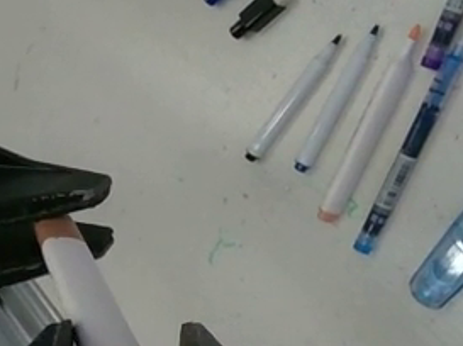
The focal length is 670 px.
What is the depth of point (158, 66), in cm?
44.6
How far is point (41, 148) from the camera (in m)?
0.53
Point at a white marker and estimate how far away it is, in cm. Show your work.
Pixel: (355, 66)
Endpoints: (300, 169), (377, 28)
Span in the image = √((377 - 300)² + (169 - 28)²) = 161 px
True span ≈ 8.5 cm
Distance from the camera = focal length × true span / span in the image = 670 × 8.5 / 161 = 35.4 cm
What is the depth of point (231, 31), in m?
0.40
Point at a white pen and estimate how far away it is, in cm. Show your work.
Pixel: (385, 97)
Endpoints: (324, 221), (420, 30)
Span in the image = √((420 - 324)² + (221 - 30)²) = 214 px
True span ≈ 11.0 cm
Distance from the camera = focal length × true span / span in the image = 670 × 11.0 / 214 = 34.4 cm
